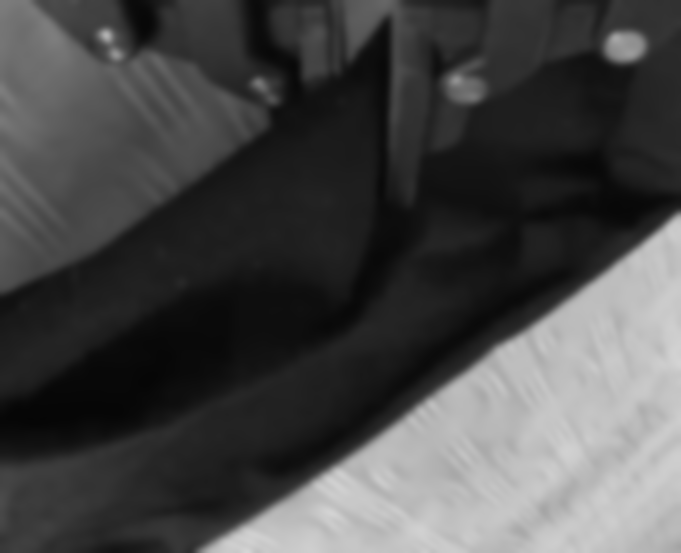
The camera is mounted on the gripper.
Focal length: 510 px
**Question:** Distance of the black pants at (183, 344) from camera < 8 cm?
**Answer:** No.

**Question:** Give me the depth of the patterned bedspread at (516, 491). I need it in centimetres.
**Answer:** Roughly 32.0 cm.

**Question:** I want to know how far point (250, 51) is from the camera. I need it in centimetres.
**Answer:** Roughly 7.1 cm.

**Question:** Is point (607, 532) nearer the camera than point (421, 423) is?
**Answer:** No.

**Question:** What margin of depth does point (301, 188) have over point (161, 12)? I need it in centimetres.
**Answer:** Roughly 4.8 cm.

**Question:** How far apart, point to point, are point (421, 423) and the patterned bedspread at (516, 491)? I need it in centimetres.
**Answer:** Roughly 12.8 cm.

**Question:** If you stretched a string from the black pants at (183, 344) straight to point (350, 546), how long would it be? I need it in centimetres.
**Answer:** Roughly 22.2 cm.

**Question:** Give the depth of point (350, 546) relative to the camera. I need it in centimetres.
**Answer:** Roughly 27.8 cm.

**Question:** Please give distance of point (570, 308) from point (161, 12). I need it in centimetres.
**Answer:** Roughly 25.3 cm.

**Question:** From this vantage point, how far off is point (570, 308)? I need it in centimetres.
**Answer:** Roughly 26.1 cm.

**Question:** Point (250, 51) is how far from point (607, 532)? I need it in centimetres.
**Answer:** Roughly 56.3 cm.

